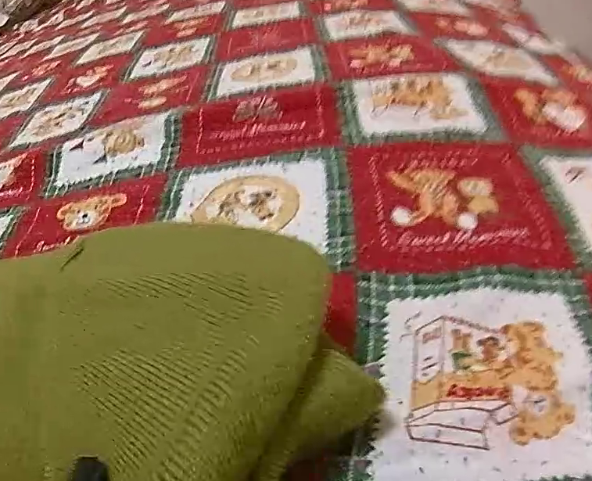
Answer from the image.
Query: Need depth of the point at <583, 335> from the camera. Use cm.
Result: 13.0 centimeters.
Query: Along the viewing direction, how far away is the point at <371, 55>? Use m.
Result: 0.337 meters.
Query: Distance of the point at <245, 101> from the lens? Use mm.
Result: 284 millimeters.
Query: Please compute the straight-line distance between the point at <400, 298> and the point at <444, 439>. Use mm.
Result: 49 millimeters.
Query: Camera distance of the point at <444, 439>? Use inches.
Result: 4.3 inches.
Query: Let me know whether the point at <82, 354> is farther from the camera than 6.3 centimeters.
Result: Yes.
